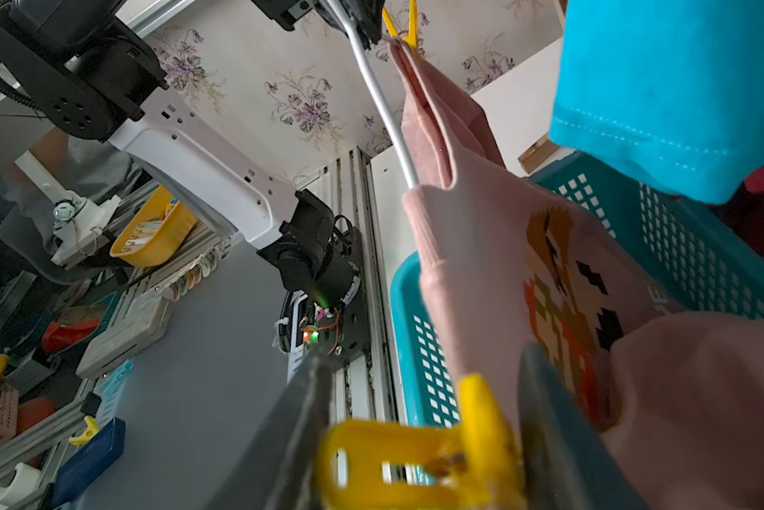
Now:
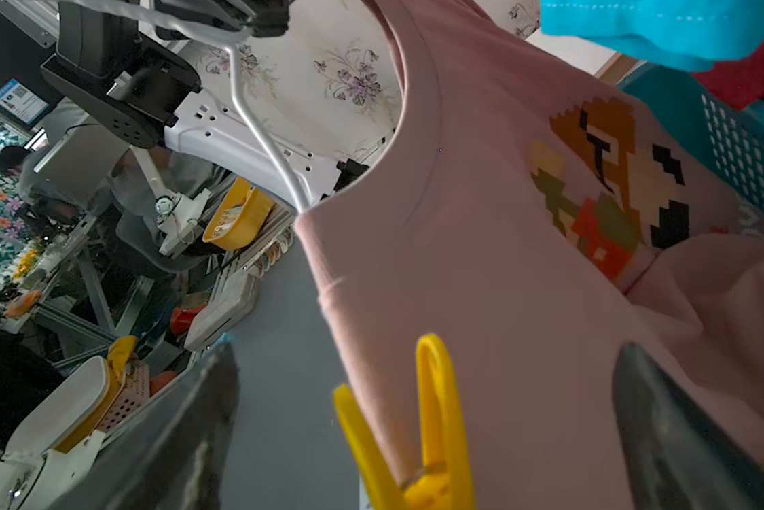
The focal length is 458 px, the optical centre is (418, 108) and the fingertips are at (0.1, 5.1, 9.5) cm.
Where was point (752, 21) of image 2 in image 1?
[731, 179]
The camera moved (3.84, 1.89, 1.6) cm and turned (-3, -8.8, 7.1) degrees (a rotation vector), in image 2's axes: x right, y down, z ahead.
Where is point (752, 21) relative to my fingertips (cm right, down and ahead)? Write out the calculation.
Same point in image 1: (731, 179)
Lens distortion: small
Without the rotation = (731, 179) rotated by (3, 8.8, -7.1) degrees = (851, 114)
Parallax in x = 851 - 752 = 99 px
Pixels from centre = 851 - 418 = 433 px
Depth = (focal length * move right - pixels from centre * move ahead) / parallax = (458 * 3.84 - 433 * 1.6) / 99 = (1758.72 - 692.8) / 99 = 1065.92 / 99 = 10.8 cm
Right of the camera ≈ 7.9 cm
Down from the camera ≈ -1.9 cm
From the fingertips = (right, down, depth) - fingertips = (7.9, -1.9, 10.8) - (0.1, 5.1, 9.5) = (7.8, -7.0, 1.3) cm
Is that point where the fingertips would close? no
